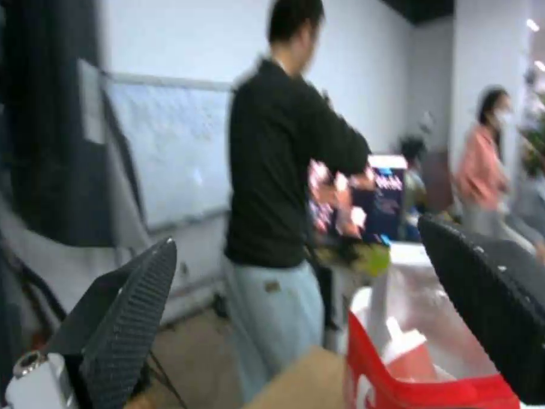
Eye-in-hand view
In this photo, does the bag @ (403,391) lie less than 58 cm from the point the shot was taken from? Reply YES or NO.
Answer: YES
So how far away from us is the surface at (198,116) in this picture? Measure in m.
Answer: approx. 2.628 m
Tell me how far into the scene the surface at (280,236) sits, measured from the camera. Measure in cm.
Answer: approx. 107.1 cm
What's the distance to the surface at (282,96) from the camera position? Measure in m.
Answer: approx. 1.039 m
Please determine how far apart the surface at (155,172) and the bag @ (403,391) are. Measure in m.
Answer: approx. 2.354 m
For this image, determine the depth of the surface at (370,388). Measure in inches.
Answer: approx. 16.7 in
